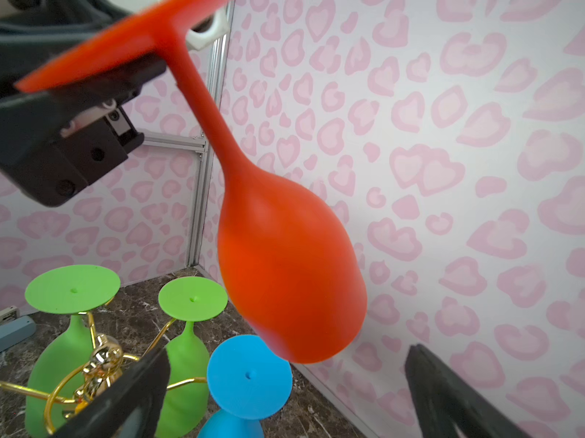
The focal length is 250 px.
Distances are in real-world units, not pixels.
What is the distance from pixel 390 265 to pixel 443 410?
432 mm

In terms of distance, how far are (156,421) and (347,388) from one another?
59.3 centimetres

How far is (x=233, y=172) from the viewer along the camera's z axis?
9.8cm

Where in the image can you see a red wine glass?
(287, 272)

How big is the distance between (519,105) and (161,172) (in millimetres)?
792

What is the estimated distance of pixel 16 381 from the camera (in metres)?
0.417

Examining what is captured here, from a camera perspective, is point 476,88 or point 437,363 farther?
point 476,88

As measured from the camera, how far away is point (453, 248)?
0.421 metres

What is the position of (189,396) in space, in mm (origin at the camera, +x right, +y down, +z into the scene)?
(-124, 200, 289)

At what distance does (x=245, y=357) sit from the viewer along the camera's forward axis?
0.231 metres

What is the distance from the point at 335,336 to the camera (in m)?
0.136

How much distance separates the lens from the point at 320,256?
115 mm

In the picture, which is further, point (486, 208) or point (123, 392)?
point (486, 208)

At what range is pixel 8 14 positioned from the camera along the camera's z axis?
0.272 ft

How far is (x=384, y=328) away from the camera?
501 millimetres

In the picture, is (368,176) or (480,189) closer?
(480,189)

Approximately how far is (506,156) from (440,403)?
16.68 inches

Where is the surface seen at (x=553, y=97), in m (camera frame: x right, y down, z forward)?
(0.350, -0.154, 0.340)
